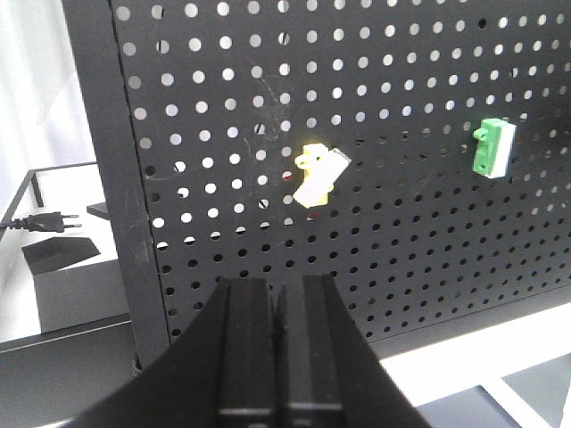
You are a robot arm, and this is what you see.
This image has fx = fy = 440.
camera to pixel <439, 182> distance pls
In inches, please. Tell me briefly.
About 12.1 inches from the camera.
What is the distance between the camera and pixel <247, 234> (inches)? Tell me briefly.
Approximately 10.9 inches.
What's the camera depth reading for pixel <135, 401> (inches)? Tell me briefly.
Around 2.6 inches.
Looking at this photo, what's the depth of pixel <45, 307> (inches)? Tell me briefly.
11.9 inches, roughly.
